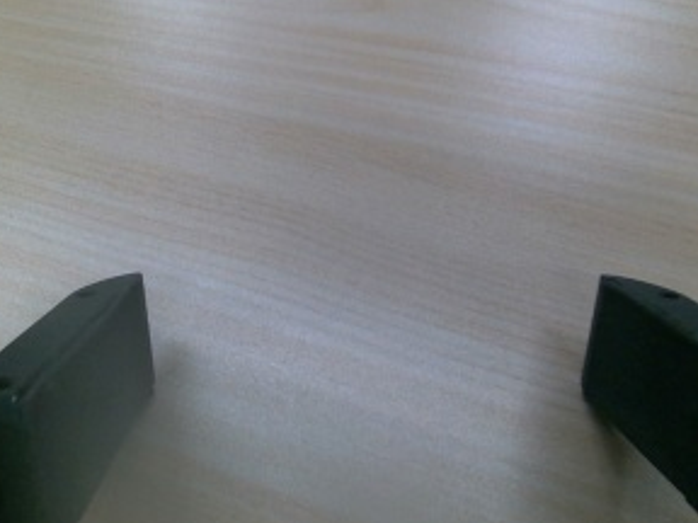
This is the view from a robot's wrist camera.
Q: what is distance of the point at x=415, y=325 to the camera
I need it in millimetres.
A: 107 mm
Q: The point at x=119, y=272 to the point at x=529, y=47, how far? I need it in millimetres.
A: 122 mm
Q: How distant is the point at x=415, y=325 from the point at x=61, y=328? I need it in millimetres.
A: 66 mm
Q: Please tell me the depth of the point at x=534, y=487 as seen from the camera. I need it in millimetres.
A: 94 mm
